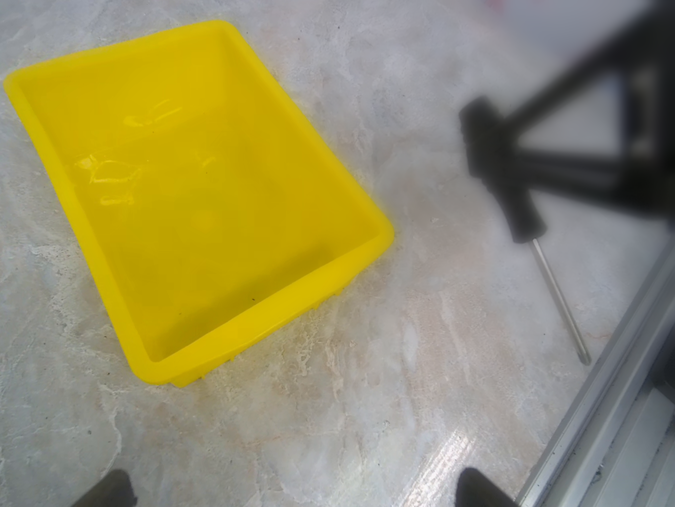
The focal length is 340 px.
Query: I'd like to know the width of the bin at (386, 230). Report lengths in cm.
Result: Best guess: 17.2 centimeters.
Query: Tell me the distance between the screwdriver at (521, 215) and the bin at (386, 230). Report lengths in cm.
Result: I'd say 7.6 centimeters.
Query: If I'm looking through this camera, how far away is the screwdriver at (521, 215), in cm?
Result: I'd estimate 17.3 centimeters.
